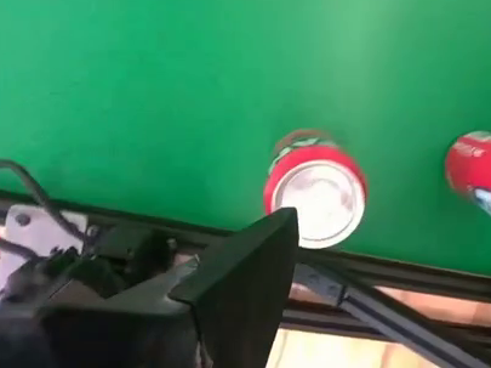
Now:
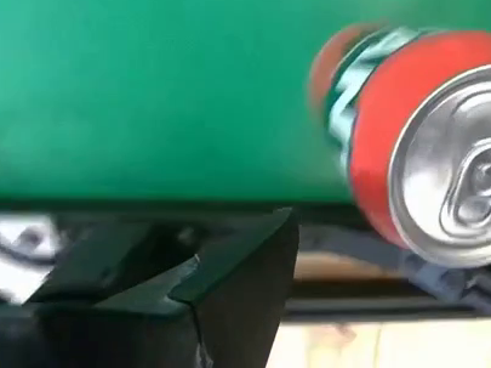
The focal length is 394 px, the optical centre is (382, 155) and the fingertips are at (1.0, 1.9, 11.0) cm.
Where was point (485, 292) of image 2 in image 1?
[357, 304]
